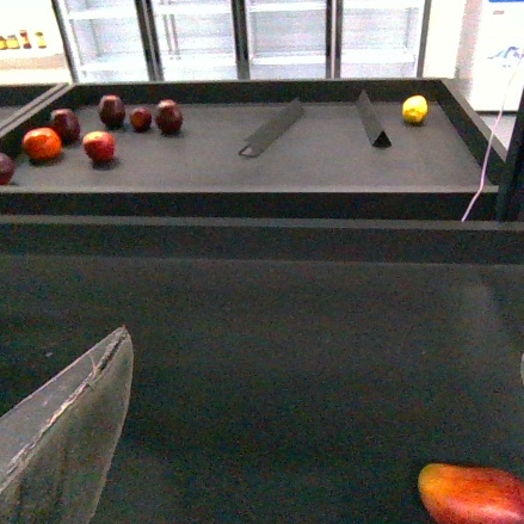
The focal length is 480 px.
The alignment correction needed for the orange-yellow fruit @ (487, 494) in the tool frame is 7 inches right and 13 inches down.
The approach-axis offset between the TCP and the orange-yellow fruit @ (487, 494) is 7 inches.
